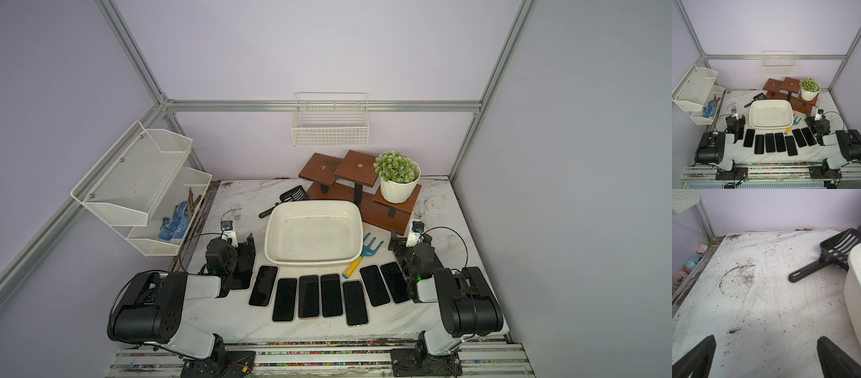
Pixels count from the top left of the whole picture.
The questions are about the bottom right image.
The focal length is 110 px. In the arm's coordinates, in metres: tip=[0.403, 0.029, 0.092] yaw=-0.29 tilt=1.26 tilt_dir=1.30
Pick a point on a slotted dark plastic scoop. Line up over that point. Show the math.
Slotted dark plastic scoop: pixel (836, 249)
Going straight down, the gripper lands at: (771, 361)
Offset right in the picture ≈ 0.191 m
Offset up in the picture ≈ 0.242 m
Picture right, in the arm's axes = (cos(yaw), sin(yaw)) = (cos(-0.29), sin(-0.29)) = (0.958, -0.286)
Picture up, in the arm's axes = (-sin(yaw), cos(yaw)) = (0.286, 0.958)
Move = offset right × picture right + offset up × picture up = 0.191 × (0.958, -0.286) + 0.242 × (0.286, 0.958) = (0.252, 0.177) m
Target = tip + move = (0.403, 0.029) + (0.252, 0.177) = (0.655, 0.206) m
Length of the move = √(0.252² + 0.177²) = 0.308 m
Lined up before the move (within 0.02 m)? 0.308 ≥ 0.02, so no
